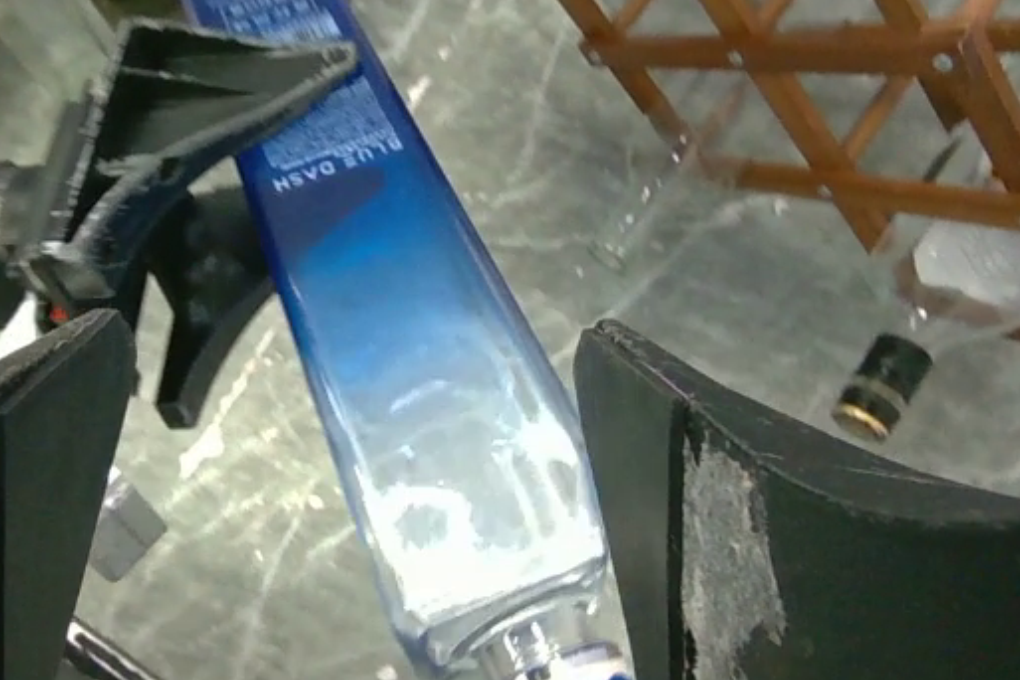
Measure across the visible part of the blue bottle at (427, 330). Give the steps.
Real size ≈ 6.1 cm
Edge pixels: (304, 371), (514, 303)
Apparent size = √((514 − 304)² + (371 − 303)²) = 221 px
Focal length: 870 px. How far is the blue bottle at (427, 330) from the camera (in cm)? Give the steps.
Distance from the camera = focal length × real size ÷ apparent size = 870 × 6.1 ÷ 221 = 24.0 cm
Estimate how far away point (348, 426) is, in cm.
22.8
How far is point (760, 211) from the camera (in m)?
0.576
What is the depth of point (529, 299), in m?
0.572
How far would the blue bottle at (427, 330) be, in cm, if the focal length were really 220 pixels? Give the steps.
Distance from the camera = focal length × real size ÷ apparent size = 220 × 6.1 ÷ 221 = 6.1 cm
